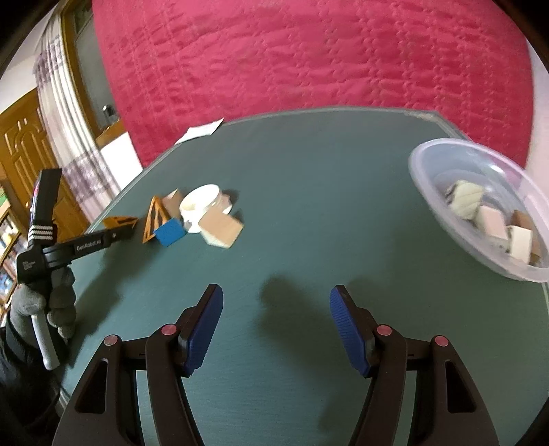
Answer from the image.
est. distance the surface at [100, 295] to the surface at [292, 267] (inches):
9.3
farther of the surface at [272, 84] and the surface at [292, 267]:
surface at [272, 84]
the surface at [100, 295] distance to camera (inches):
7.4
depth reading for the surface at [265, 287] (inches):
6.1
